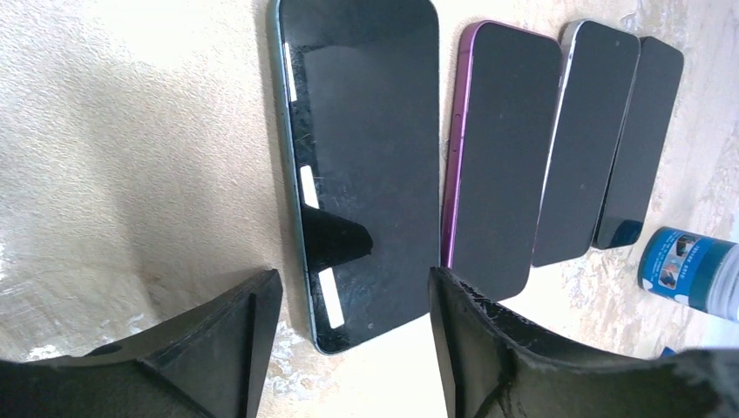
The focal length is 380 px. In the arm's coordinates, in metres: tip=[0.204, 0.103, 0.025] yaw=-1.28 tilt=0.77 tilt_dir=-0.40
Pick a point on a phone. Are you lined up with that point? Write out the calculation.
Phone: pixel (601, 48)
Where the gripper would land if lowered straight down: (343, 266)
Gap right in the picture: about 0.164 m
Gap up in the picture: about 0.099 m
Picture right, in the arm's axes = (cos(yaw), sin(yaw)) = (cos(-1.28), sin(-1.28)) = (0.287, -0.958)
Picture up, in the arm's axes = (-sin(yaw), cos(yaw)) = (0.958, 0.287)
Move = gap right * picture right + gap up * picture up = 0.164 * (0.287, -0.958) + 0.099 * (0.958, 0.287) = (0.142, -0.129) m
Goal = tip + move = (0.204, 0.103) + (0.142, -0.129) = (0.346, -0.026) m
Distance to move = sqrt(0.142^2 + (-0.129)^2) = 0.192 m
Lined up (within 0.02 m)? 0.192 >= 0.02, so no
